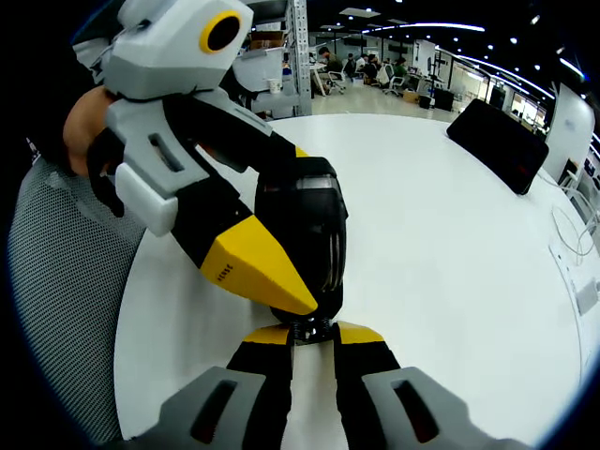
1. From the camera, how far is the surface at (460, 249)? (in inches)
5.8 inches
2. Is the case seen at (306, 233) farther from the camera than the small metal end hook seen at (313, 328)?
no
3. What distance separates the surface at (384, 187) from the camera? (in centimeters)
21.0 centimeters
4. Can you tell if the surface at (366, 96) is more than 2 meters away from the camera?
yes
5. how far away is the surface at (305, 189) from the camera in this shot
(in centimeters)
8.5 centimeters
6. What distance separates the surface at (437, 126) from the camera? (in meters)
0.372 meters
